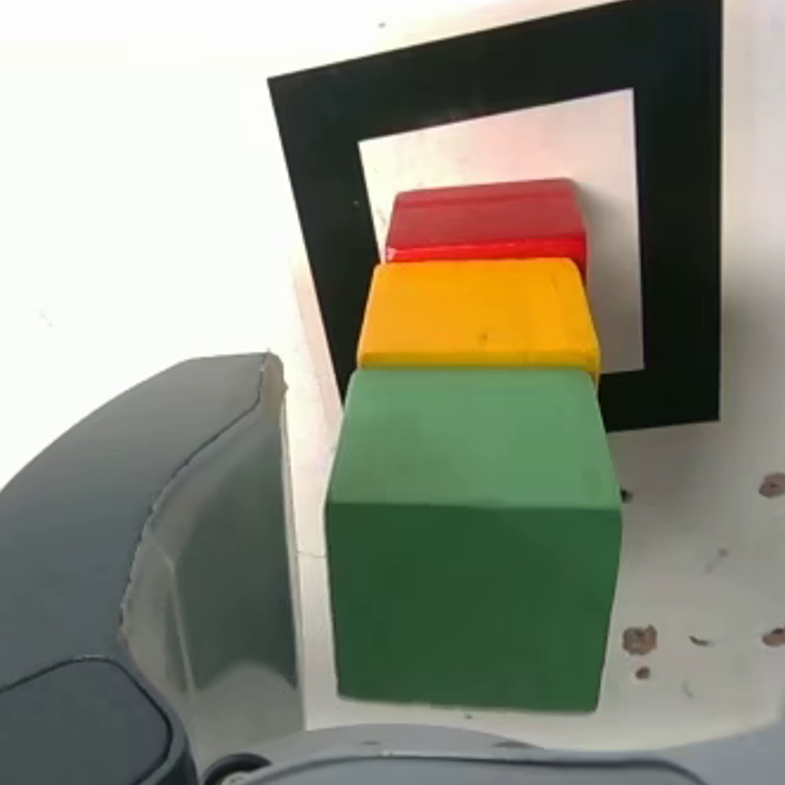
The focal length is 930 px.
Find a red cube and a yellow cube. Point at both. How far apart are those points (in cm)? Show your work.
Red cube: pixel (492, 221), depth ≈ 19.4 cm
Yellow cube: pixel (438, 315), depth ≈ 16.6 cm
Gap in the image plane ≈ 2.9 cm
Depth gap = 19.4 − 16.6 = 2.8 cm
Total distance = √(gap in the image plane² + depth gap²) = √(2.9² + 2.8²) = 4.0 cm
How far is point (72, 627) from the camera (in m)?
0.078
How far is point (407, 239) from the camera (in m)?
0.191
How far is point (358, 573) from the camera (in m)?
0.132
